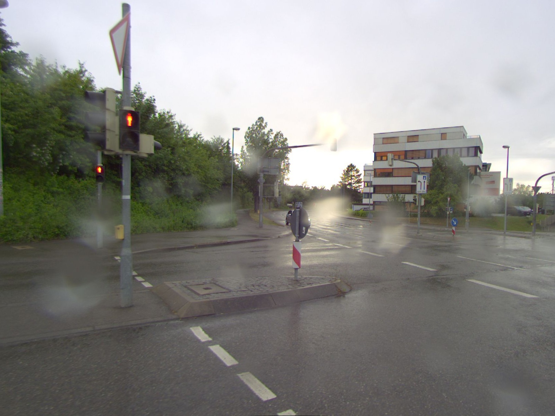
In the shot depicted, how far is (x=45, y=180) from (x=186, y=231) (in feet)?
23.3

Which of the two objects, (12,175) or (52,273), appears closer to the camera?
(52,273)

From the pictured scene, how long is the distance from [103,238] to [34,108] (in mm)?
6956

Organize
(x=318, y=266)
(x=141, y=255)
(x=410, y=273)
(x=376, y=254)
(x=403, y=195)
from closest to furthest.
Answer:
(x=318, y=266) < (x=410, y=273) < (x=141, y=255) < (x=376, y=254) < (x=403, y=195)

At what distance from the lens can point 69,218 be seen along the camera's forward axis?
14481 millimetres

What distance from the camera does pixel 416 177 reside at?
27593 mm

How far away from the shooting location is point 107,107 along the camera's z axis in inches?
195

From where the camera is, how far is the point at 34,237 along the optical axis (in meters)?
13.1

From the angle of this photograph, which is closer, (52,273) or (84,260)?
(84,260)

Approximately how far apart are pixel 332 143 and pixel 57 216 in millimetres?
19203

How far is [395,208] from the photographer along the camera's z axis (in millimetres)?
59165

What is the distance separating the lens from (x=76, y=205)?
16.0m

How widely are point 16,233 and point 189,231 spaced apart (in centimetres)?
854

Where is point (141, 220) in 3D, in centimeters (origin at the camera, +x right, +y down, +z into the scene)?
(-678, 61, 1731)

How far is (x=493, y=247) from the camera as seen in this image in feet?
50.8

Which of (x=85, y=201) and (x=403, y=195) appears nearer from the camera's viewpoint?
(x=85, y=201)

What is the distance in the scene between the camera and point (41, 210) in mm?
13688

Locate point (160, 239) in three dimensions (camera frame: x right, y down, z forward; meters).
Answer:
(-4.74, 1.23, 14.03)

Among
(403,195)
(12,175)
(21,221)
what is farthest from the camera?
(403,195)

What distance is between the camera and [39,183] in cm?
1622

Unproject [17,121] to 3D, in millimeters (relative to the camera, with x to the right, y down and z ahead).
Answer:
(-11386, -3654, 15503)

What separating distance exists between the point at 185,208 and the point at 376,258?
14.9 meters

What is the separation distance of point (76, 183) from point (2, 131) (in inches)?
138
